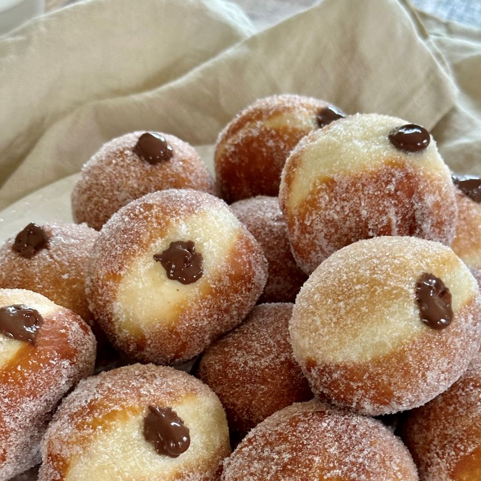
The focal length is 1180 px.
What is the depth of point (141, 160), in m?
0.517
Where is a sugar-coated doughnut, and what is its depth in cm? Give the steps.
Position in the image: (386, 324)
Opposite edges: (299, 362), (476, 284)
Span in the image = √((476 - 299)² + (362 - 284)²) = 193 px
True span ≈ 6.9 cm
Depth = focal length · true span / span in the image = 1180 · 6.9 / 193 = 42.2 cm
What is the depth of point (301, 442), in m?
0.412
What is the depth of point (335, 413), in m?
0.427
